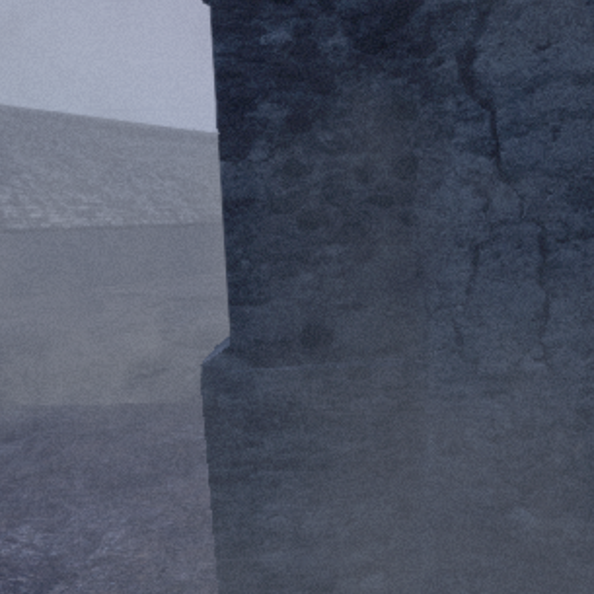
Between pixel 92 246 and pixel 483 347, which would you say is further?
pixel 92 246

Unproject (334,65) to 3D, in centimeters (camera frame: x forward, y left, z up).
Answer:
(398, -25, 146)

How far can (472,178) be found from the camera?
376 cm

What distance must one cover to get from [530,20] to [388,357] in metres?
2.24

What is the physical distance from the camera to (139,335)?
1784 cm

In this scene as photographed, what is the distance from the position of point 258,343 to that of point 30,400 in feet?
29.7

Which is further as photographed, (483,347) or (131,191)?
(131,191)

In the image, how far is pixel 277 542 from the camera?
438 centimetres

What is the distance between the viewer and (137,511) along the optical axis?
715cm

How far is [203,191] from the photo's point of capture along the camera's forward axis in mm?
38775

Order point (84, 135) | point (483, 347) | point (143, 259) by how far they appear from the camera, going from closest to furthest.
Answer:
point (483, 347) → point (143, 259) → point (84, 135)

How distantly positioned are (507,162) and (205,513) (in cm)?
518

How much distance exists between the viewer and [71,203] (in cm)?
3112

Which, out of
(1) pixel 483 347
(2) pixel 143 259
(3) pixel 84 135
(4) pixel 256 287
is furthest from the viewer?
(3) pixel 84 135

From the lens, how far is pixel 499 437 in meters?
3.84

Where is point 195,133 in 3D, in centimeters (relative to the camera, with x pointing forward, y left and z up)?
(4401, 676, 1121)

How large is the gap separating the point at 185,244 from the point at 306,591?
3206 cm

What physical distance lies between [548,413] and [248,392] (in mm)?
1939

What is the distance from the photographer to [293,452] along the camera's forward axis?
429cm

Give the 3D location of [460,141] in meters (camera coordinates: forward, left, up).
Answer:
(3.78, -1.02, 0.95)

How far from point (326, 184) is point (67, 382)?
411 inches

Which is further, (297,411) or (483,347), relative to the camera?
(297,411)

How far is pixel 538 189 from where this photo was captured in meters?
3.52
